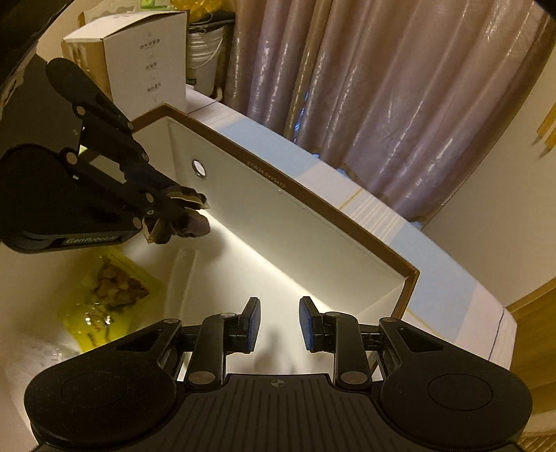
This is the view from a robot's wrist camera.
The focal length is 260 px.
The distance separating point <270, 64> and the white printed carton at <149, 58> is roughly 1088 mm.
The distance from the camera to the white printed carton at <149, 58> is 233 mm.
The camera is separated from point <302, 103> by 1186 mm.
